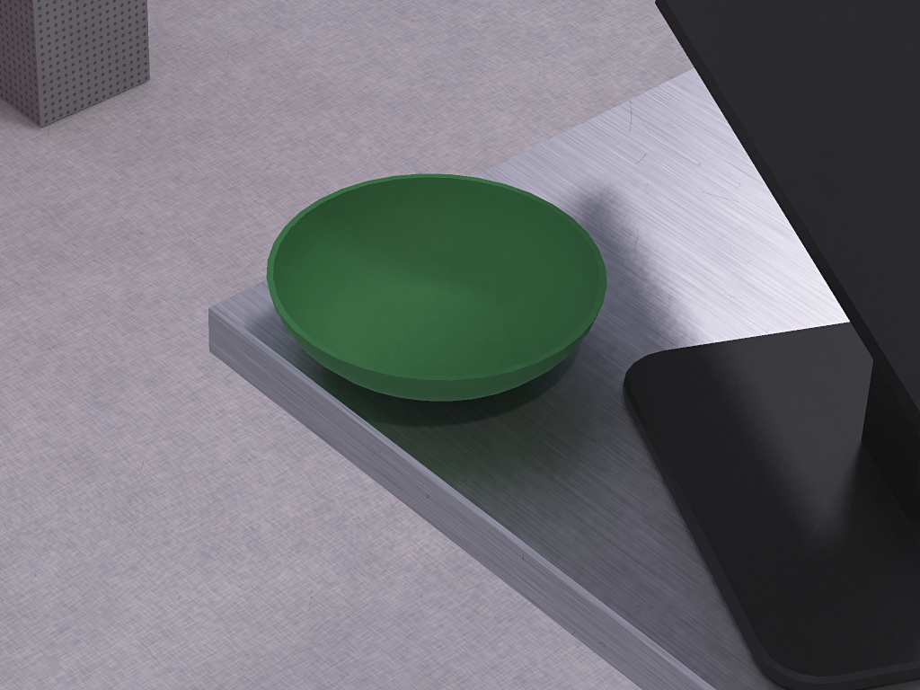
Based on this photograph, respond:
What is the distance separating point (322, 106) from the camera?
290.8 centimetres

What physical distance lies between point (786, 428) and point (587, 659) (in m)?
0.999

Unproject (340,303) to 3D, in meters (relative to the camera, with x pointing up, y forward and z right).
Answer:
(0.019, 1.424, -0.055)

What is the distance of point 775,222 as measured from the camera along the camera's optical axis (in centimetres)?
149.8

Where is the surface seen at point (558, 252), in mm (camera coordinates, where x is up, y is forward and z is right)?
(43, 1431, 46)

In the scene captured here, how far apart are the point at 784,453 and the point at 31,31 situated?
158.0 centimetres

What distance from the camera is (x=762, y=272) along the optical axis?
1.465m

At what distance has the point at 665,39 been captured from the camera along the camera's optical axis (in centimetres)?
301.9

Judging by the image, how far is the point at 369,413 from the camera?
4.505 feet

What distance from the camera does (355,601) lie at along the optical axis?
7.801 ft

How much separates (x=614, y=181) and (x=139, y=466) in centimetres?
104.6

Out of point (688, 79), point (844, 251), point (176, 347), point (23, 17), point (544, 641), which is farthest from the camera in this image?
point (23, 17)

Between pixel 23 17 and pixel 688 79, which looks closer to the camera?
pixel 688 79

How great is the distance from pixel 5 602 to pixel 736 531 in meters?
1.163

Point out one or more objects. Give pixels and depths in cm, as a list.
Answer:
- bowl [436, 285]: 144.2 cm

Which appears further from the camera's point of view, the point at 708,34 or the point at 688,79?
the point at 688,79

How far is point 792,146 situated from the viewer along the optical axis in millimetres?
1356

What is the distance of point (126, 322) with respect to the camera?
2.639m
